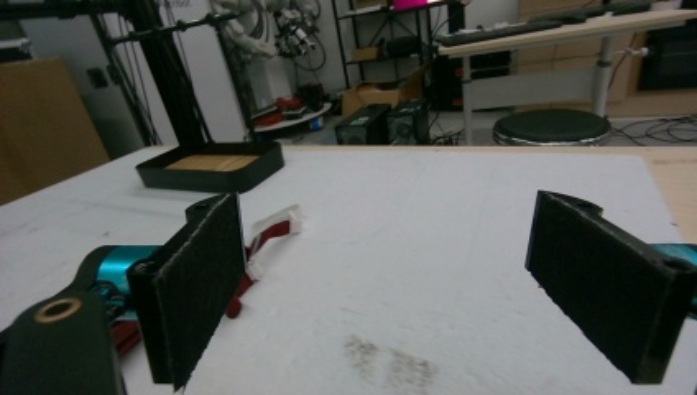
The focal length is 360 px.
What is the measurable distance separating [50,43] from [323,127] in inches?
76.04

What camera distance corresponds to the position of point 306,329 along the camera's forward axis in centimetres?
21.5

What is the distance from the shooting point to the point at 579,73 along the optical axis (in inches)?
64.98

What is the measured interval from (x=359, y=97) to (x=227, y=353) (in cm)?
277.4

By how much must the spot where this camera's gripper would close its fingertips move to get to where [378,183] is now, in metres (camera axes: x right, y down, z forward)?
(0.024, -0.021, 0.269)

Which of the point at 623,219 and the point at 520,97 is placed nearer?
the point at 623,219

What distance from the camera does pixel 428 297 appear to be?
0.727 ft

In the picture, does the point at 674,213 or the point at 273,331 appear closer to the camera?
the point at 273,331

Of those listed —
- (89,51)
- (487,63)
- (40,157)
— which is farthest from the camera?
(487,63)

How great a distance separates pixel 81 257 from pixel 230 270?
351 mm

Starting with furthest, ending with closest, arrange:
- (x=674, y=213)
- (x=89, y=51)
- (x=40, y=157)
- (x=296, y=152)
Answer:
(x=89, y=51), (x=40, y=157), (x=296, y=152), (x=674, y=213)

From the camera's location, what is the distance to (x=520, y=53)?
217.7cm

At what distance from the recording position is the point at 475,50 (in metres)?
1.312

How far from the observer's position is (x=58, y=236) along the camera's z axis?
0.403 meters

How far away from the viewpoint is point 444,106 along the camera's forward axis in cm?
293.9

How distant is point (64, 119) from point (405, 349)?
215.7 centimetres

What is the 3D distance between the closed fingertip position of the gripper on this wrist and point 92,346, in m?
0.079

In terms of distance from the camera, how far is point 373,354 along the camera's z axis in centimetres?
19.1

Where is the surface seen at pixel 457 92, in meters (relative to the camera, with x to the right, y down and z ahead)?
(0.874, -0.828, 2.845)

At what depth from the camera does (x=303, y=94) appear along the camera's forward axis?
11.407 ft

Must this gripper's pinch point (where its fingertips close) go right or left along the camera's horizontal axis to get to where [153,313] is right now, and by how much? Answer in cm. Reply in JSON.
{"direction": "left", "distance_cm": 4.3}

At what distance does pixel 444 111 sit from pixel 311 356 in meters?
2.989

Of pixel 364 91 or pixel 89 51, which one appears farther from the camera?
pixel 364 91

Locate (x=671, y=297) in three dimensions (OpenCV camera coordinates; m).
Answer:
(0.055, 0.017, 0.060)

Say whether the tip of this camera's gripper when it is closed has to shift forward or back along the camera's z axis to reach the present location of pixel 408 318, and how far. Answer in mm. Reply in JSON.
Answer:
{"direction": "forward", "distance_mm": 97}

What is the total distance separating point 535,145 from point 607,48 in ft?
3.016

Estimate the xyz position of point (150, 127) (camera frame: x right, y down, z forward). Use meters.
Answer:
(-0.766, -0.269, 1.377)
